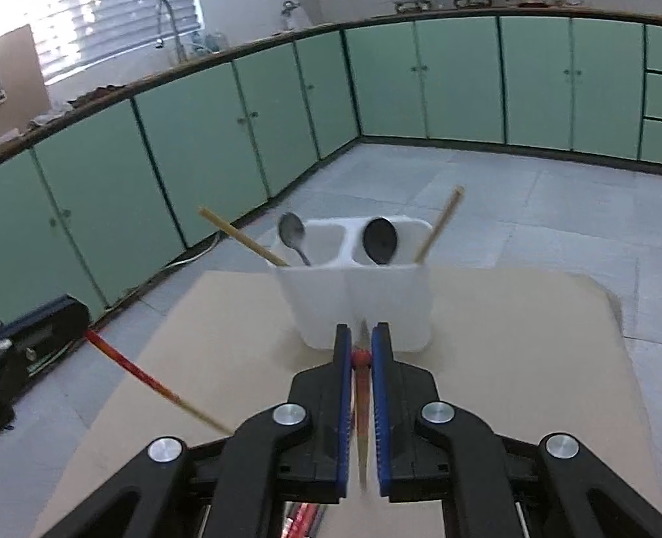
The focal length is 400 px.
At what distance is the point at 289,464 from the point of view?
2.85 inches

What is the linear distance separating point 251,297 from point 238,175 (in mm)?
1314

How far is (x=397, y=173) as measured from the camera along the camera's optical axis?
199.3cm

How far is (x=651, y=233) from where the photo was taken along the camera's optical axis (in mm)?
1152

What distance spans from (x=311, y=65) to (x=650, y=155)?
1820 millimetres

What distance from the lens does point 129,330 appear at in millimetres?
1355

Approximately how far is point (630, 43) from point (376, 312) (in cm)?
181.3

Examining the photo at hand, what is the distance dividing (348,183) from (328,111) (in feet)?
1.57

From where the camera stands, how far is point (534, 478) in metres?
0.06

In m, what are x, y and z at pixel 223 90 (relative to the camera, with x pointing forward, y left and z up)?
(1.542, 0.467, 0.741)

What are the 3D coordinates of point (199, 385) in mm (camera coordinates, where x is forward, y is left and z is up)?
(424, 148, -132)

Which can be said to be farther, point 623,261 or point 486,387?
point 623,261

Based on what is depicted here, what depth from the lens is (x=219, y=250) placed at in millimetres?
1690

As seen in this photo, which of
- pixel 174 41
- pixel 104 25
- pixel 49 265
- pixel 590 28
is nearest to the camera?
pixel 49 265

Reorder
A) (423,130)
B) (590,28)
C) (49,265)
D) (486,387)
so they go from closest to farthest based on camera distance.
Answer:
(486,387), (49,265), (590,28), (423,130)

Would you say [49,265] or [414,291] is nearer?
[414,291]

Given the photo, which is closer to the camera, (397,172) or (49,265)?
(49,265)

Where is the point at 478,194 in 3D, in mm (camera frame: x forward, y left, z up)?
(1650, -644, 320)

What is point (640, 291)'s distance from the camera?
968mm

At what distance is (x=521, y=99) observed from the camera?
5.594ft

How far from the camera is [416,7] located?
193.2cm

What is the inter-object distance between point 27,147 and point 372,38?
1.83 metres

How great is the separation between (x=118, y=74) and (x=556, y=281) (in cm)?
202.8
